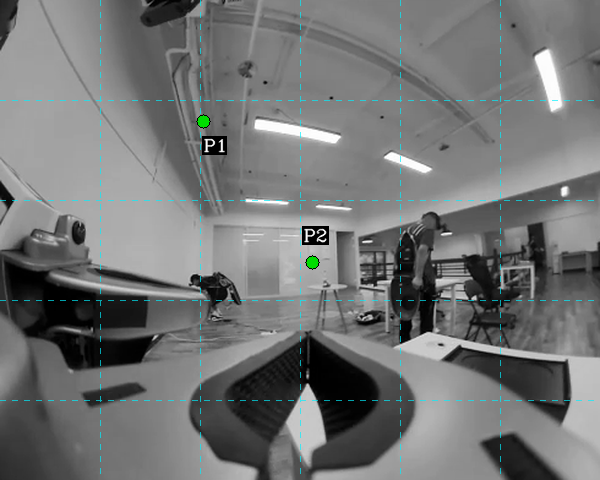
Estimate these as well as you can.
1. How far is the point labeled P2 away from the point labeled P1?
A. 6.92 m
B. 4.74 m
B
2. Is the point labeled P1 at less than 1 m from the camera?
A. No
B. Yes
A
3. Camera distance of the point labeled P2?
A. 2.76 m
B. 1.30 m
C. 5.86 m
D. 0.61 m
C
